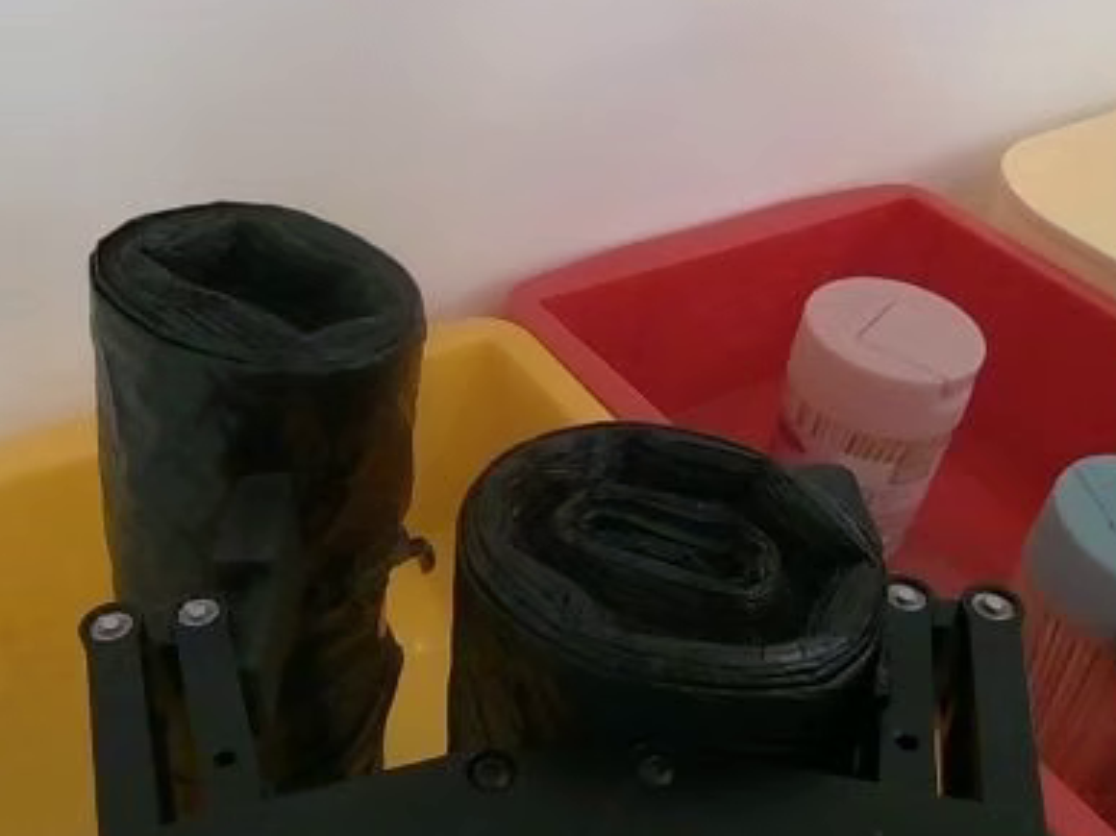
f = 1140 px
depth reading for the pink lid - 313 mm.
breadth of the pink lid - 48 mm.
